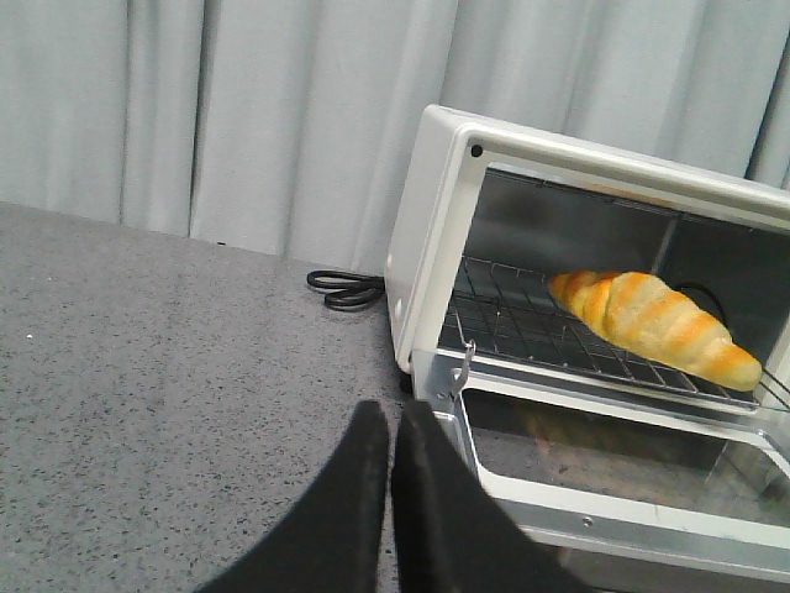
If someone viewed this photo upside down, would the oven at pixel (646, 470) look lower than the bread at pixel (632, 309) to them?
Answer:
No.
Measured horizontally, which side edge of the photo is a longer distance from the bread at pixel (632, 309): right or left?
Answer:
Left.
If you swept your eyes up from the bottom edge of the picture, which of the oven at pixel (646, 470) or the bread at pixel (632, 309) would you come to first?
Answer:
The oven.
